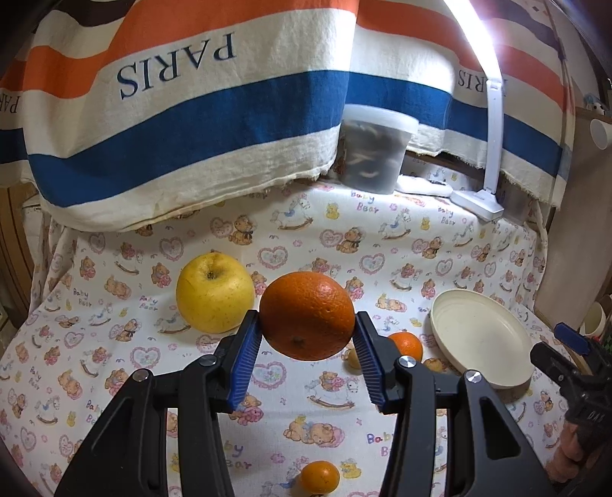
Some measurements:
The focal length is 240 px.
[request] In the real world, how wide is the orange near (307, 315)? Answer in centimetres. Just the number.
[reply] 4.6
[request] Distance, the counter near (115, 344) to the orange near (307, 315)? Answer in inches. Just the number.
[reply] 9.7
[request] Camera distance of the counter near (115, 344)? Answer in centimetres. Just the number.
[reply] 18.9
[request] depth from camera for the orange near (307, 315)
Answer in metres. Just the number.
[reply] 0.101
